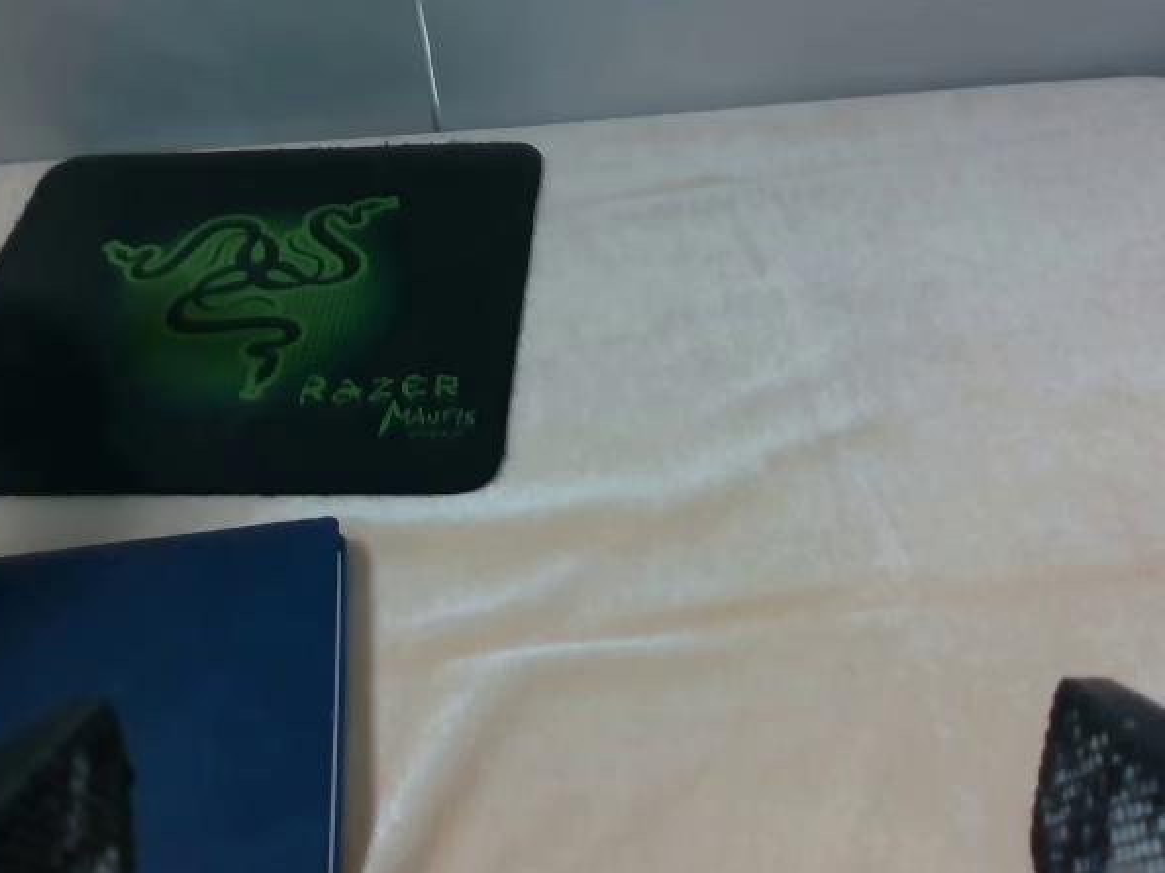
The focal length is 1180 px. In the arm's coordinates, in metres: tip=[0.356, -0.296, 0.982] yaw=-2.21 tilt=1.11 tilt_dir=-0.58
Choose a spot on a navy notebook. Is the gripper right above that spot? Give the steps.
Navy notebook: at (208, 636)
Where the gripper would land: below the image
Offset right in the image: about -0.150 m
Offset up in the image: about 0.185 m
Image right, in the arm's axes = (cos(yaw), sin(yaw)) = (cos(-2.21), sin(-2.21)) = (-0.597, -0.803)
Image up, in the arm's axes = (-sin(yaw), cos(yaw)) = (0.803, -0.597)
Move = offset right * image right + offset up * image up = -0.150 * (-0.597, -0.803) + 0.185 * (0.803, -0.597) = (0.238, 0.010) m
New position = tip + move = (0.356, -0.296) + (0.238, 0.010) = (0.594, -0.286) m
Distance to move = sqrt(0.238^2 + 0.010^2) = 0.238 m
Lined up (within 0.02 m)? 0.238 >= 0.02, so no
